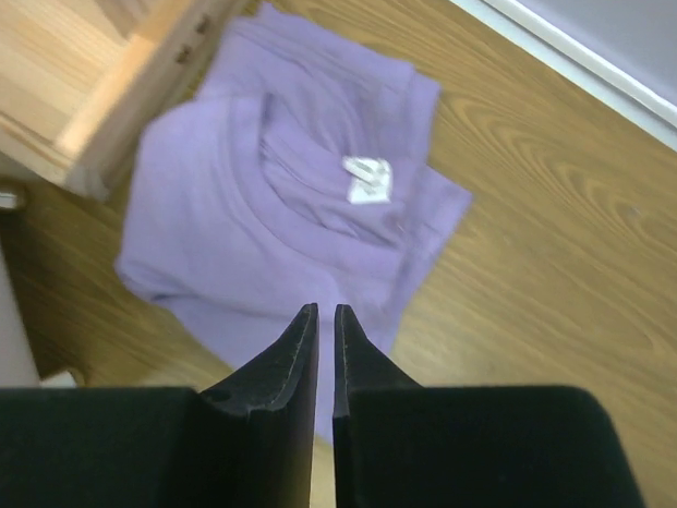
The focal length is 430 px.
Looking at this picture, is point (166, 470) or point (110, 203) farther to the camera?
point (110, 203)

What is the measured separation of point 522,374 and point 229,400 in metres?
0.27

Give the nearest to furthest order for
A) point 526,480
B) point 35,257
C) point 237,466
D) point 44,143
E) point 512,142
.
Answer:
point 526,480 < point 237,466 < point 44,143 < point 35,257 < point 512,142

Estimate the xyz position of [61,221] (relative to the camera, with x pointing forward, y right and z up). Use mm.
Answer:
(280, -181, 21)

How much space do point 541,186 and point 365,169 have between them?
0.14 meters

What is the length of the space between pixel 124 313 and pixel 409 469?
287 millimetres

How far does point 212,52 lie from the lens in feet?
0.96

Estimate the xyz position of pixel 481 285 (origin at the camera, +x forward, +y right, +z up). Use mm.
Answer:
(297, 100, -22)

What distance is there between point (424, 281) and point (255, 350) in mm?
121

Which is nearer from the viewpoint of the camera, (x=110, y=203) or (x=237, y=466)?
(x=237, y=466)

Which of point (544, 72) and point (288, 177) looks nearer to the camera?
point (288, 177)

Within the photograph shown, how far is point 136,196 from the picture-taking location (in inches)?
9.97

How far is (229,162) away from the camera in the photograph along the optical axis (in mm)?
254

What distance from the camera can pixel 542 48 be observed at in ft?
1.04

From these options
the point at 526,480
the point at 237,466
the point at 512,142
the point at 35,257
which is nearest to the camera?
the point at 526,480

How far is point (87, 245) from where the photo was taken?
0.28 metres

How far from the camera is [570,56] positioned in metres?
0.32

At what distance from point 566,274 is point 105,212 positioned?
32.0cm

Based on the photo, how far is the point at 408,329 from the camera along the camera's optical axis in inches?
11.43

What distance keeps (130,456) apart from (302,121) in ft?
0.82

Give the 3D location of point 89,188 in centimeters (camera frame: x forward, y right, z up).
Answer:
(26.0, -15.1, 4.0)

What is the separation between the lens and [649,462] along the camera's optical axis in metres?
0.30

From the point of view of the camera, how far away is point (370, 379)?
8.3 centimetres
